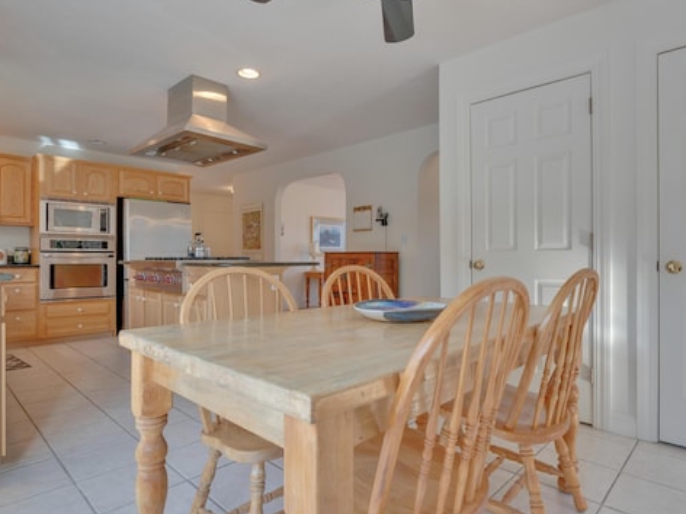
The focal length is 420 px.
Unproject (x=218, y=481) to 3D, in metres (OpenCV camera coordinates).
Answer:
(-0.52, 0.95, 1.80)

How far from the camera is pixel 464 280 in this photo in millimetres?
2848

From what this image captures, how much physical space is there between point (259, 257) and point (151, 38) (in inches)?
172

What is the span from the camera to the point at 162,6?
2.33 metres

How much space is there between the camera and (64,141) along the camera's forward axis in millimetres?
5004

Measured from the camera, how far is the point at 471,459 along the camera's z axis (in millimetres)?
866

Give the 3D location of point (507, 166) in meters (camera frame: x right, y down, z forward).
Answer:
(1.04, -0.57, 2.64)

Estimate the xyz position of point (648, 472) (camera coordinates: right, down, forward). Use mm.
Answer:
(1345, 947, 1821)

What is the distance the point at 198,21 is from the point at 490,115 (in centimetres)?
185

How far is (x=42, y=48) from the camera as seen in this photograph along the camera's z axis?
2.80 meters

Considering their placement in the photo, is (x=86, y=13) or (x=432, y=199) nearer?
(x=86, y=13)

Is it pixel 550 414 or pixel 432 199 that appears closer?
pixel 550 414

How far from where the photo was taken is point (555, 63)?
96.6 inches

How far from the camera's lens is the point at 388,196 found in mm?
4999

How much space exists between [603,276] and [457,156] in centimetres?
119

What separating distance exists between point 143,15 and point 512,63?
2.19m

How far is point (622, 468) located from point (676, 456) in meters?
0.35

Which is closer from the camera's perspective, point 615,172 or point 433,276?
point 615,172

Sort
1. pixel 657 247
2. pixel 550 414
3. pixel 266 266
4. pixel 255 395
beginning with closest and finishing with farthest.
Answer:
pixel 255 395
pixel 550 414
pixel 657 247
pixel 266 266

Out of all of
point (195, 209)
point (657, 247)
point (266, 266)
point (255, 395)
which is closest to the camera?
point (255, 395)

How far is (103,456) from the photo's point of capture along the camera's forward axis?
6.65 feet

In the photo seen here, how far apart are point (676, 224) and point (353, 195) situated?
3737mm

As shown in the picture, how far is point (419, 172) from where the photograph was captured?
15.4 feet
